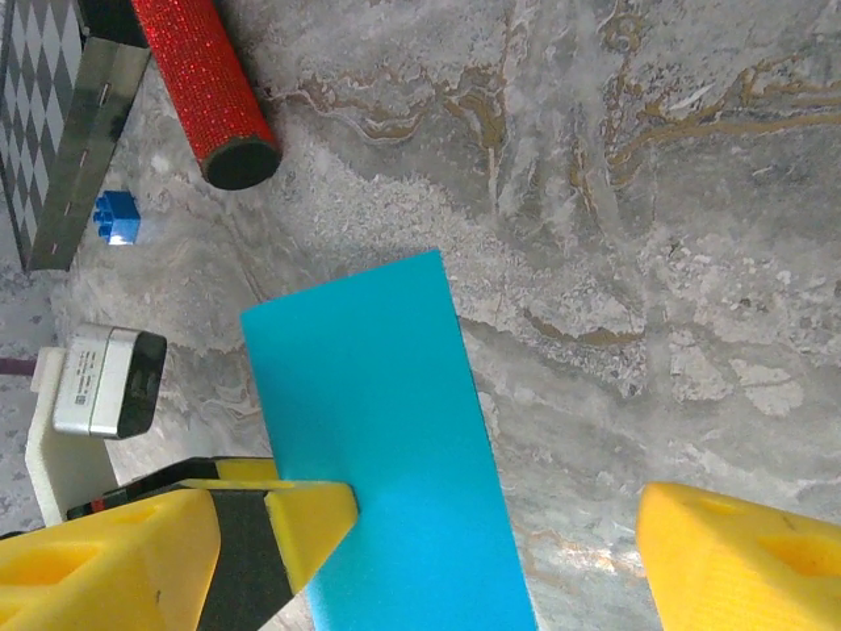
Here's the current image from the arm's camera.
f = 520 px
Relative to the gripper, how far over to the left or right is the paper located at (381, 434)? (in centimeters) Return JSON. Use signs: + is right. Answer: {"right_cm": -1.6}
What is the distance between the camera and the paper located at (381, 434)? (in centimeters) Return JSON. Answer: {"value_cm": 19.7}
